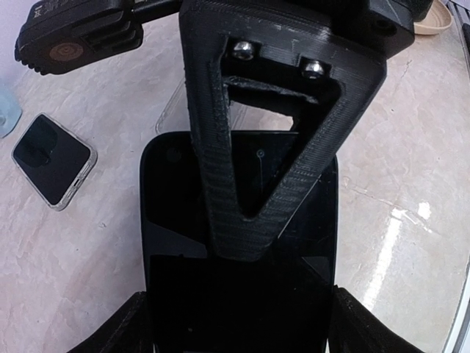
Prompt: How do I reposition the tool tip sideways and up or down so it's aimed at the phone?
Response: left by 7.6 inches; up by 0.0 inches

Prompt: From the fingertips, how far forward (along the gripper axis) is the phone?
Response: 6.1 inches

